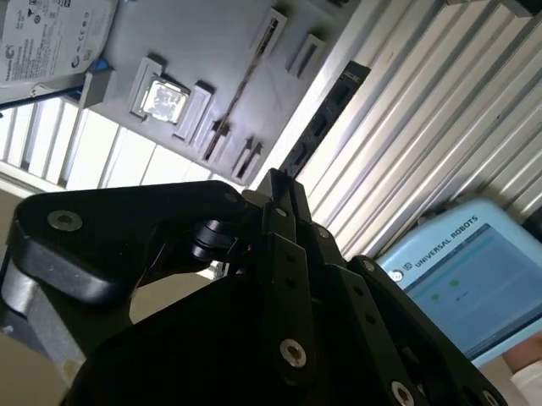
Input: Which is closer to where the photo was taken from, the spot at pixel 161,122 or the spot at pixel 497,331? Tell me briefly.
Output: The spot at pixel 161,122, by the look of it.
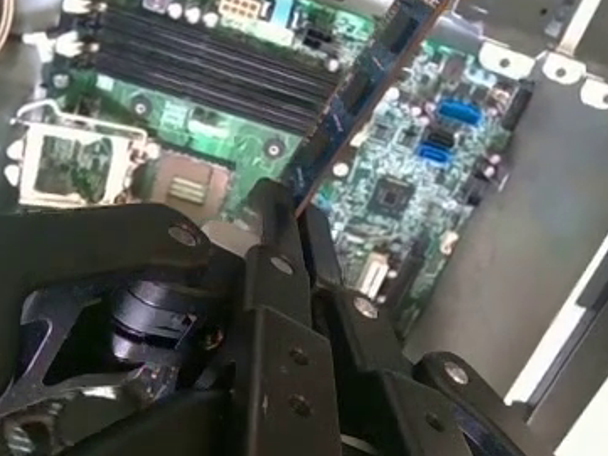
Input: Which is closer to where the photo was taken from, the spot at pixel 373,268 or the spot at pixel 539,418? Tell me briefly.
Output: The spot at pixel 539,418, by the look of it.
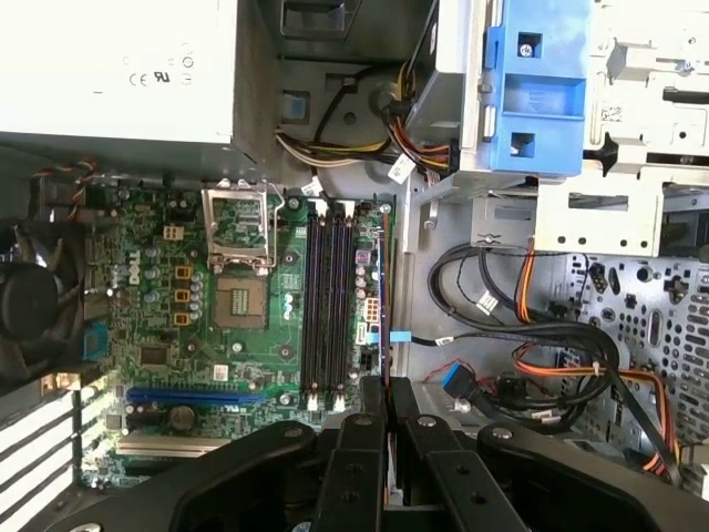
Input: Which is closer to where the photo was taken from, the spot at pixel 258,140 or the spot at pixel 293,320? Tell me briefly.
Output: The spot at pixel 258,140, by the look of it.
